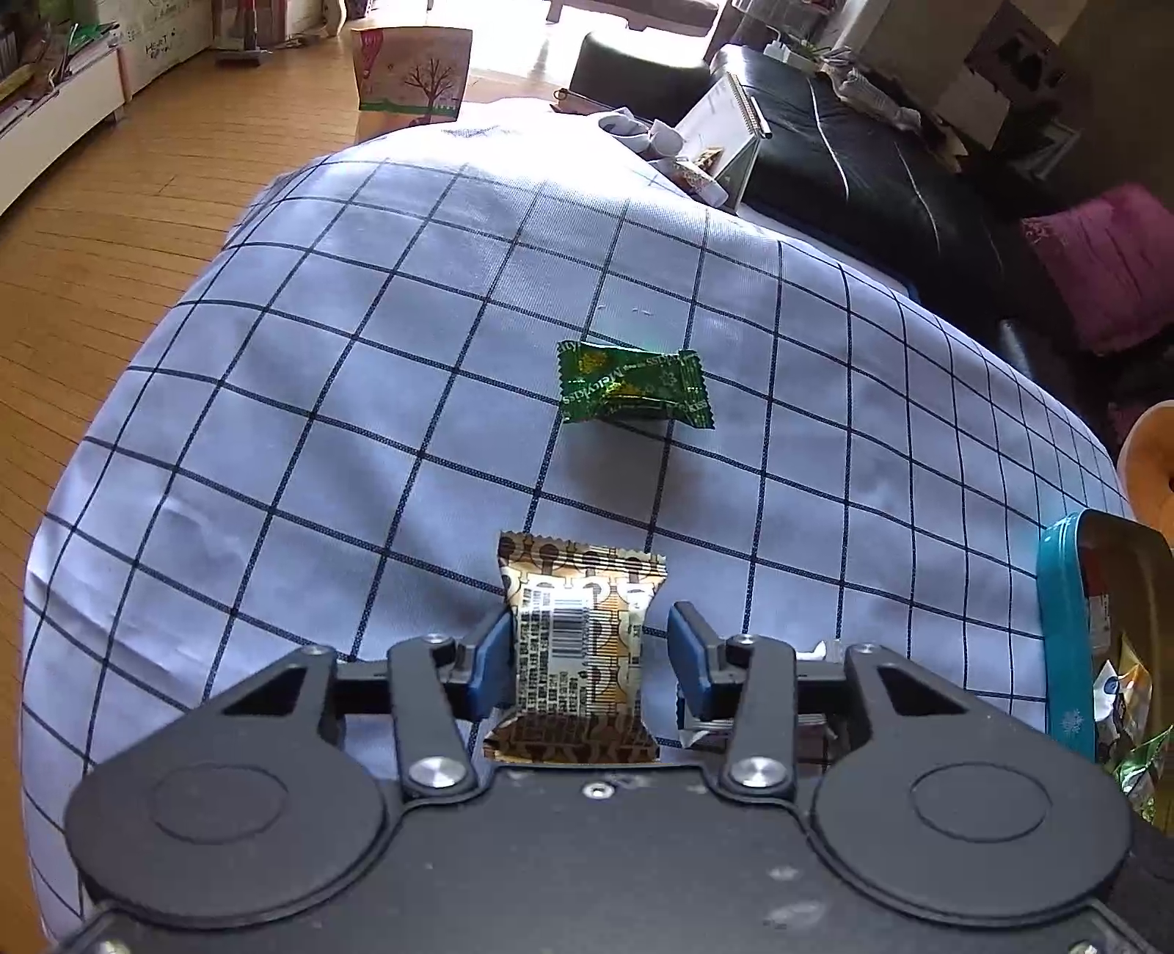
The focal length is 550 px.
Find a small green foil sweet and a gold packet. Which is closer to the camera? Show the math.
Small green foil sweet: at (601, 382), depth ~ 19.3 cm
Gold packet: at (577, 601), depth ~ 13.6 cm
Depths: 13.6 < 19.3
Answer: gold packet
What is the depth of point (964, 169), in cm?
123.5
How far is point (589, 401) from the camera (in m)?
0.19
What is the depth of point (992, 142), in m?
1.35
